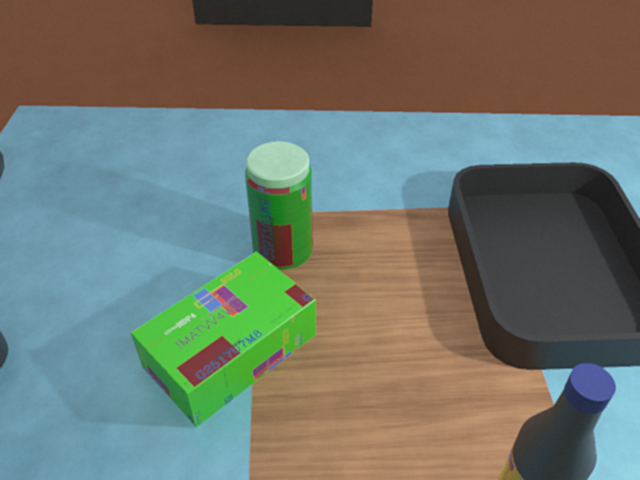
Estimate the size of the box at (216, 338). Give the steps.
Real size ≈ 18.3 cm
Endpoints: (158, 384), (291, 280)
Apparent size = √((291 - 158)² + (384 - 280)²) = 169 px
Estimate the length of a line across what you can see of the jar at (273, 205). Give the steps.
Real size ≈ 7.6 cm
Endpoints: (248, 206), (311, 205)
Apparent size = √((311 - 248)² + (206 - 205)²) = 63 px
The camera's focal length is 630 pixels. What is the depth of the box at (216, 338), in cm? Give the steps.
Distance = focal length × real size / apparent size = 630 × 18.3 / 169 = 68.2 cm
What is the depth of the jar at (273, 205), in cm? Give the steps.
Distance = focal length × real size / apparent size = 630 × 7.6 / 63 = 76.0 cm
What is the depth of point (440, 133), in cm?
103.7
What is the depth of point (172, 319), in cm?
67.9
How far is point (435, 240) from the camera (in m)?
0.86
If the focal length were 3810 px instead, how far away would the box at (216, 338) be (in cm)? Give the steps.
Distance = focal length × real size / apparent size = 3810 × 18.3 / 169 = 412.6 cm
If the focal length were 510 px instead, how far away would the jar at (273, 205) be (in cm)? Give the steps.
Distance = focal length × real size / apparent size = 510 × 7.6 / 63 = 61.5 cm
